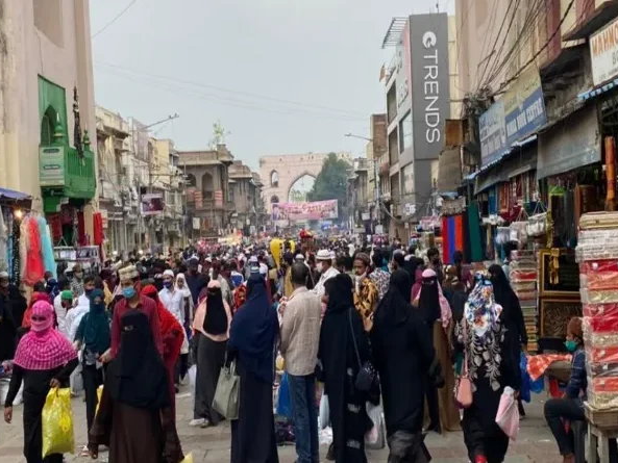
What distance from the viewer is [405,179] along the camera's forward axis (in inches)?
1841

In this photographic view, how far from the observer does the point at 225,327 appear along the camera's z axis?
9136 millimetres

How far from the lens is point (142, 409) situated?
6.31 metres

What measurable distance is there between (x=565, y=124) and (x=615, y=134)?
796 millimetres

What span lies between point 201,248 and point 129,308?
123 feet

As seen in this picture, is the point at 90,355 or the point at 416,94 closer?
the point at 90,355

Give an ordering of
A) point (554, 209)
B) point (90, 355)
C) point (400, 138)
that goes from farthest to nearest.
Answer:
point (400, 138) → point (554, 209) → point (90, 355)

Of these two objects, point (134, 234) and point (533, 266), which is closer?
point (533, 266)

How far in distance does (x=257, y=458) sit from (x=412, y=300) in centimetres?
282

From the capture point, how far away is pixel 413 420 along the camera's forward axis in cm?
637

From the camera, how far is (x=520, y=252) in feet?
37.3

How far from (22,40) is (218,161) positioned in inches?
2095

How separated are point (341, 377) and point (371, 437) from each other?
0.61m

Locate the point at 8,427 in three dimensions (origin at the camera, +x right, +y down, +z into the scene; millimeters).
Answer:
(-3424, 2235, 9823)

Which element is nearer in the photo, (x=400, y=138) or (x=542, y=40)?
(x=542, y=40)

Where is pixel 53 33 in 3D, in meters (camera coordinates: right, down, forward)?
(-7.25, -5.63, 24.46)

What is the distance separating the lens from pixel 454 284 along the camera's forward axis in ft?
32.0

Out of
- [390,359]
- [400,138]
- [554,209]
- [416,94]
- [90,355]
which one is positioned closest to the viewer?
[390,359]

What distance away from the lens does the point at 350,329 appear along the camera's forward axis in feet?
22.1

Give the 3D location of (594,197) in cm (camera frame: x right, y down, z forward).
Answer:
(326, -39, 981)

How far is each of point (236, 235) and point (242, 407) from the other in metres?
55.0

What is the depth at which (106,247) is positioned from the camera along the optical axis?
1244 inches

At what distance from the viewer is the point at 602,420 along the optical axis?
18.6 feet
